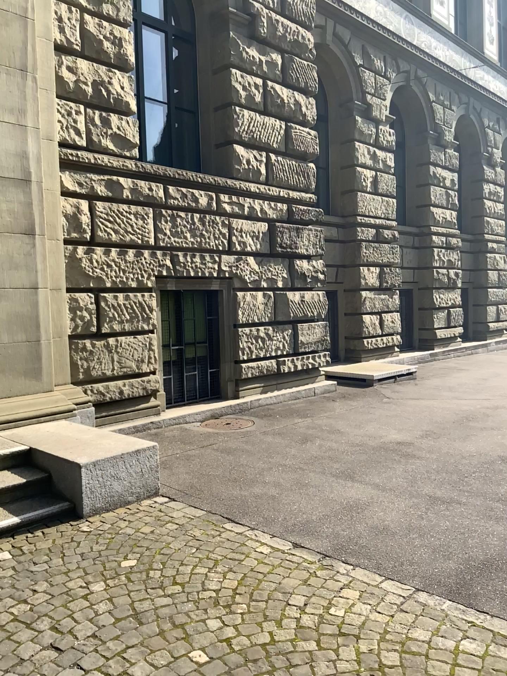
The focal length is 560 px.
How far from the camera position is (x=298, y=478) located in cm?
462

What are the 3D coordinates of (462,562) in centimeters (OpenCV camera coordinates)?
(120, 133, 323)

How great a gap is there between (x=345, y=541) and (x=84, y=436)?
231 centimetres

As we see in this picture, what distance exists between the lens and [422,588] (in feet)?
9.69

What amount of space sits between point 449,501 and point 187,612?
2.22m

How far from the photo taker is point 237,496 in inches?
168

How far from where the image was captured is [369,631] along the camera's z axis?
2.59 meters

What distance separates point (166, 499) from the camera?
4.38 meters

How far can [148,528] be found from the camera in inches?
148

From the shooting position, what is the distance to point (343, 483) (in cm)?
450

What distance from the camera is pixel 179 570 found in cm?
316

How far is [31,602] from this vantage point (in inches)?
114

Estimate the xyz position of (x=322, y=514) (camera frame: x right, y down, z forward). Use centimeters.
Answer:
(48, 128, 391)

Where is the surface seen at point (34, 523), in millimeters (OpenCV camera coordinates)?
(-1470, 1296, 3801)

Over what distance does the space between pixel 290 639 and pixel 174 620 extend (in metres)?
0.57
